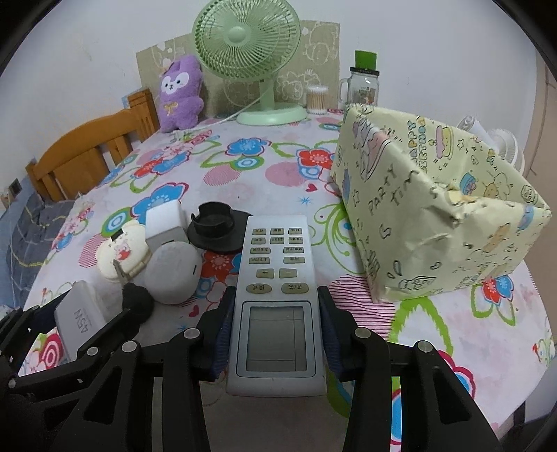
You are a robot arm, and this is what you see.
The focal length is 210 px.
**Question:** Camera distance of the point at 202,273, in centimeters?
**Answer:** 16.7

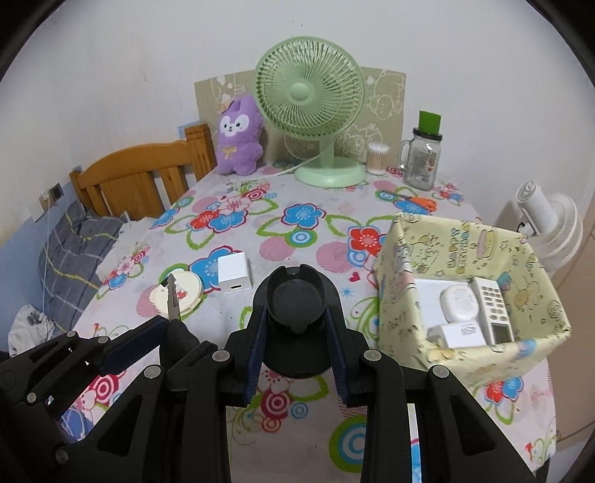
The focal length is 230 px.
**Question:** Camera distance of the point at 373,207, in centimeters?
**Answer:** 41.2

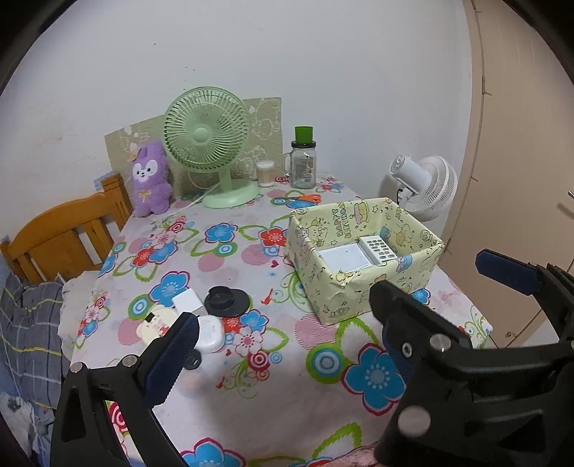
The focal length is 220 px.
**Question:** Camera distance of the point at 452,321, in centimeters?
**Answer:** 26.4

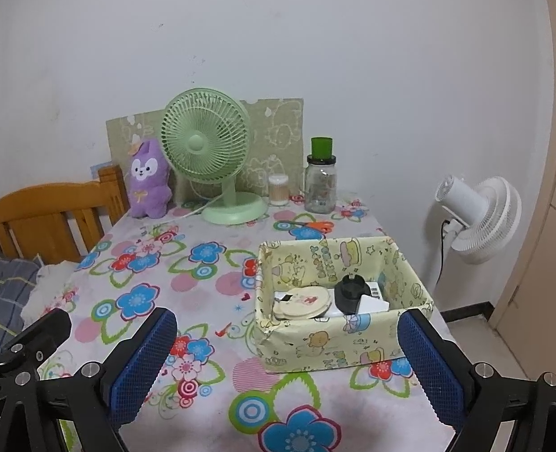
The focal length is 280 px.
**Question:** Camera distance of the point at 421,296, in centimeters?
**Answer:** 27.9

